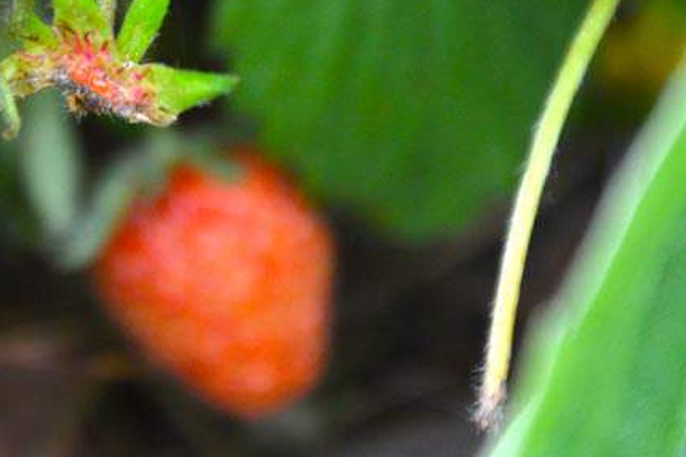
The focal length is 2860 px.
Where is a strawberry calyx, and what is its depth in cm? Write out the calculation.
Position in the image: (98, 53)
Edge pixels: (11, 34), (232, 79)
Span in pixels = √((232 - 11)² + (79 - 34)²) = 226 px
Physical span ≈ 2.0 cm
Depth = focal length · physical span / span in pixels = 2860 · 2.0 / 226 = 25.3 cm
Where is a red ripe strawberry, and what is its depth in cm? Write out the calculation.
Position in the image: (224, 285)
Edge pixels: (170, 176), (288, 403)
Span in pixels = √((288 - 170)² + (403 - 176)²) = 256 px
Physical span ≈ 3.2 cm
Depth = focal length · physical span / span in pixels = 2860 · 3.2 / 256 = 35.8 cm
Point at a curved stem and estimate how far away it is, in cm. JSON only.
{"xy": [538, 184], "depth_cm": 25.7}
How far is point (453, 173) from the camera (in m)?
0.366
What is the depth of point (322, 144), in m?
0.369
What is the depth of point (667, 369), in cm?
21.9
